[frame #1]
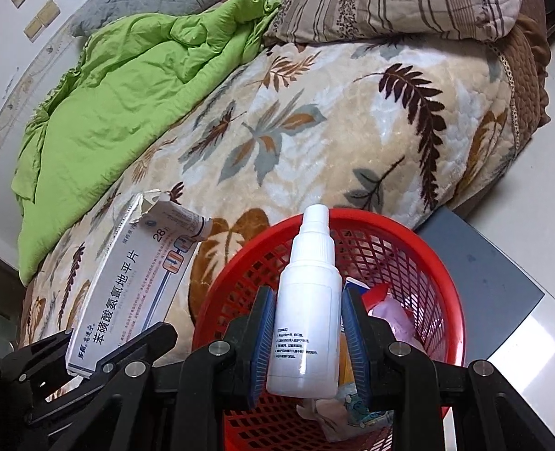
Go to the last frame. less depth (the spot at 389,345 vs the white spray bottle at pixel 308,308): the spot at 389,345
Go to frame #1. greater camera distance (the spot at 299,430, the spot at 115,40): the spot at 115,40
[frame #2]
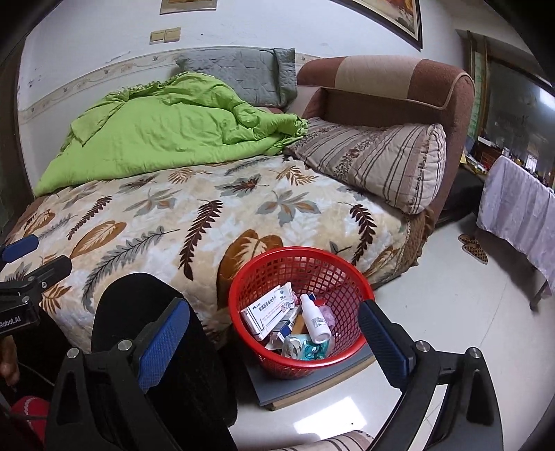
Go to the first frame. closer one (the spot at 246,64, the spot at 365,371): the spot at 365,371
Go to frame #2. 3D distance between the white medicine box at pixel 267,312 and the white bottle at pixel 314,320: 7.2 centimetres
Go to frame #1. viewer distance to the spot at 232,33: 61.5 centimetres
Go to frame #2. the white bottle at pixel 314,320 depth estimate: 30.1 centimetres
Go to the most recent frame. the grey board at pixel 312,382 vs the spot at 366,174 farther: the spot at 366,174
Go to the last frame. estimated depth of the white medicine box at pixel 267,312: 31.4 centimetres
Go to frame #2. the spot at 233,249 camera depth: 37.4 centimetres
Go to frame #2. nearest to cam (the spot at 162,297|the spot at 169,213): the spot at 162,297
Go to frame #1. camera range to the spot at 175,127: 64.1 centimetres
